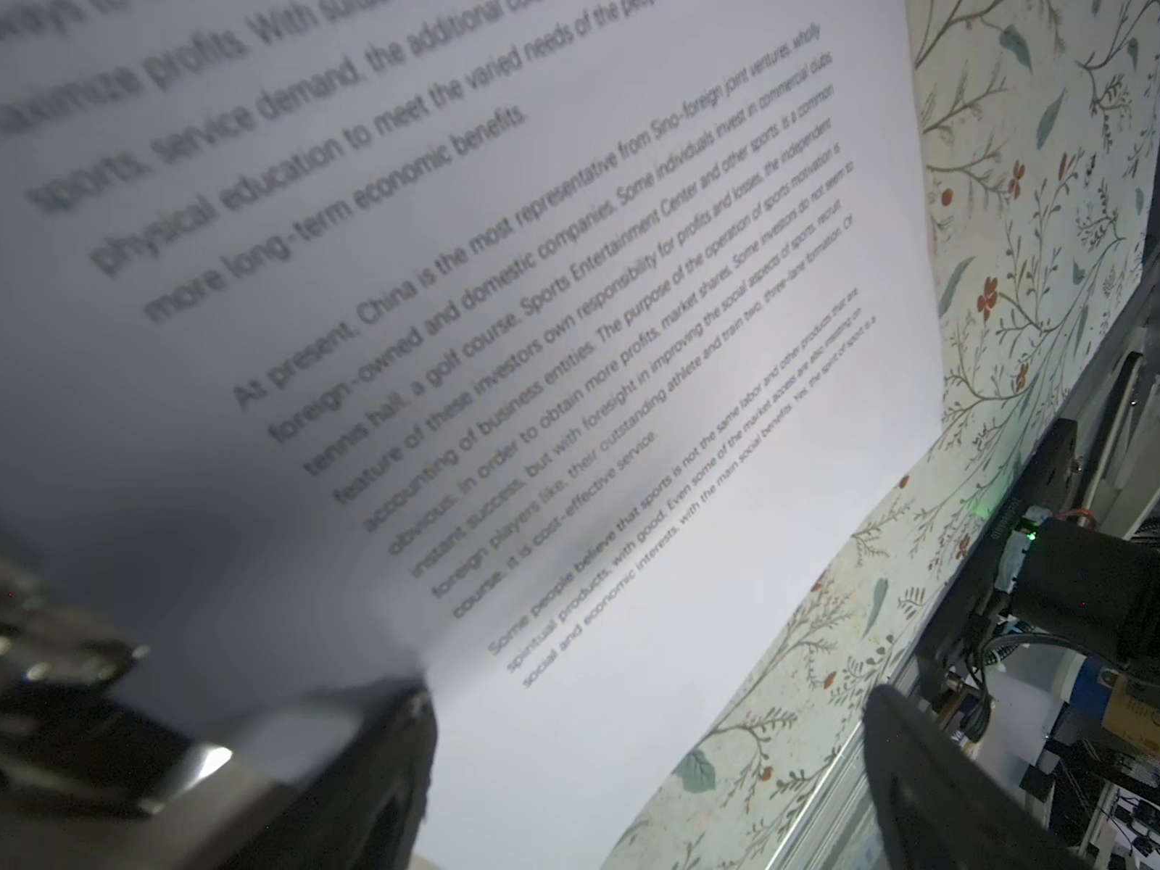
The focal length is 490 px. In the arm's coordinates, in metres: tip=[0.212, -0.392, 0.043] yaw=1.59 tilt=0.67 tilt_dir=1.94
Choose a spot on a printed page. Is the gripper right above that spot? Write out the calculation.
Printed page: at (446, 373)
Where the gripper would land: (577, 645)
Error right in the image ≈ -0.024 m
Error up in the image ≈ 0.061 m
Image right, in the arm's axes = (cos(yaw), sin(yaw)) = (cos(1.59), sin(1.59)) = (-0.019, 1.000)
Image up, in the arm's axes = (-sin(yaw), cos(yaw)) = (-1.000, -0.019)
Move = error right * image right + error up * image up = -0.024 * (-0.019, 1.000) + 0.061 * (-1.000, -0.019) = (-0.061, -0.025) m
Goal = tip + move = (0.212, -0.392) + (-0.061, -0.025) = (0.151, -0.417) m
Length of the move = sqrt((-0.061)^2 + (-0.025)^2) = 0.066 m
Lined up (within 0.02 m)? 0.066 >= 0.02, so no
